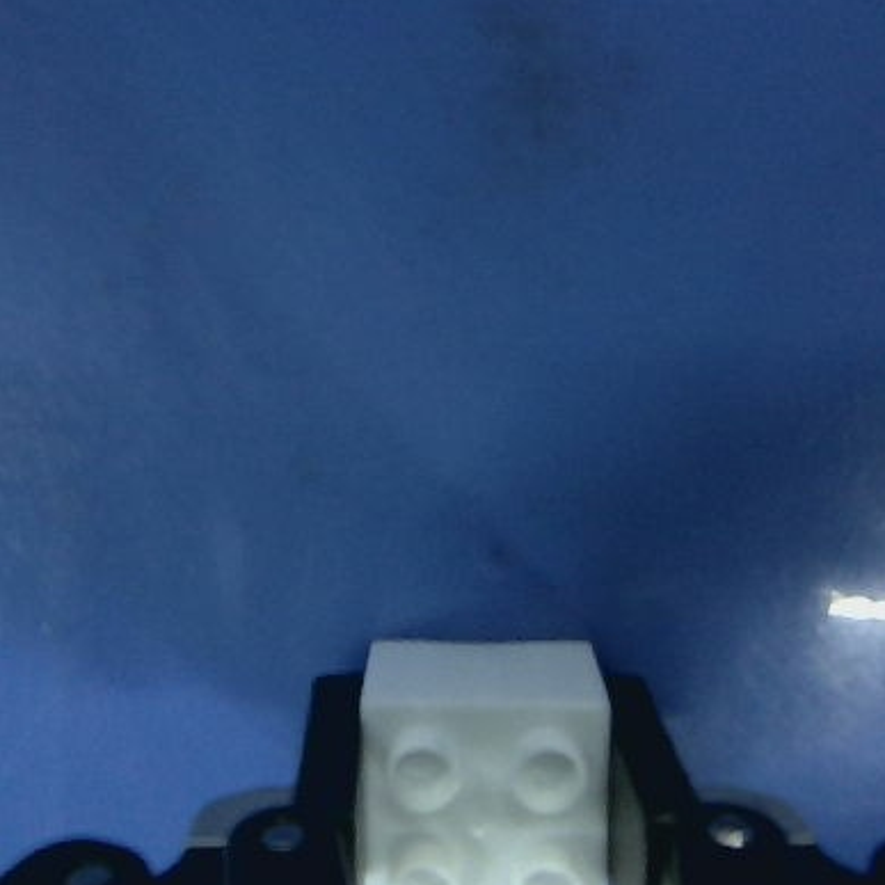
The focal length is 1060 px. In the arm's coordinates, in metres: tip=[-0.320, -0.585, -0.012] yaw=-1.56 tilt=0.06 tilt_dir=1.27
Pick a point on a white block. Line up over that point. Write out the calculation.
White block: at (485, 760)
Where the gripper would land: (488, 732)
Gap right in the picture ~ 0.000 m
Gap up in the picture ~ 0.010 m, ignoring height (the point only appears below the landing spot because of the viewpoint)
Picture right, in the arm's axes = (cos(yaw), sin(yaw)) = (cos(-1.56), sin(-1.56)) = (0.011, -1.000)
Picture up, in the arm's axes = (-sin(yaw), cos(yaw)) = (1.000, 0.011)
Move = gap right * picture right + gap up * picture up = 0.000 * (0.011, -1.000) + 0.010 * (1.000, 0.011) = (0.010, 0.000) m
New position = tip + move = (-0.320, -0.585) + (0.010, 0.000) = (-0.310, -0.585) m
Length of the move = sqrt(0.010**2 + 0.000**2) = 0.010 m
Already lined up (within 0.02 m)? 0.010 < 0.02, so yes
